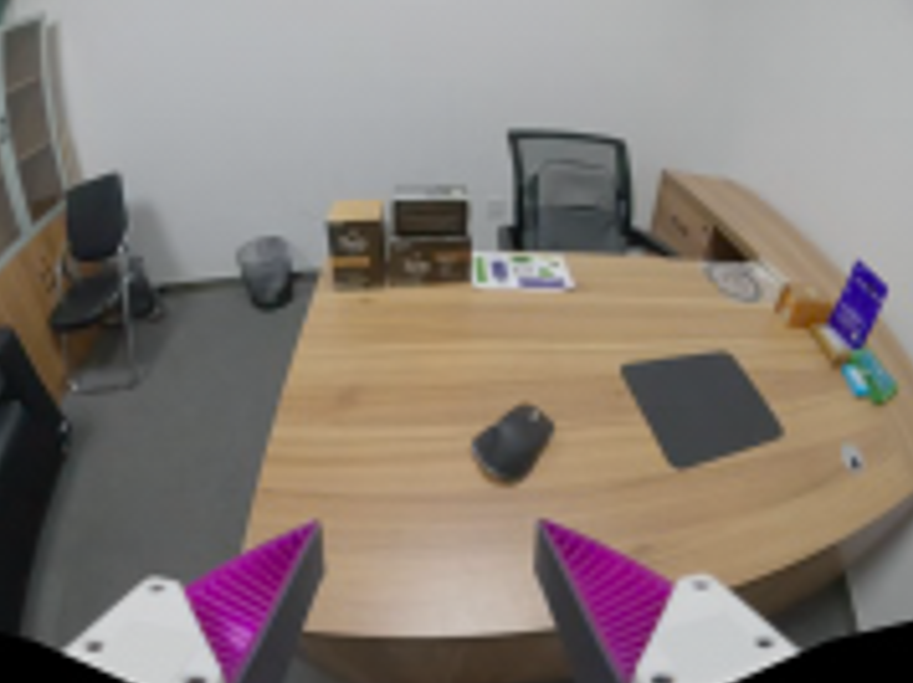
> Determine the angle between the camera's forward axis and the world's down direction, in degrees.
50°
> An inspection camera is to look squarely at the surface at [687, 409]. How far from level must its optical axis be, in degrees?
90°
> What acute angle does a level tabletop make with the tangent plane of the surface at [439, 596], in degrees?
0°
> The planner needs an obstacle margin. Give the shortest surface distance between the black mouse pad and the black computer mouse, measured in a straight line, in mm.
154mm
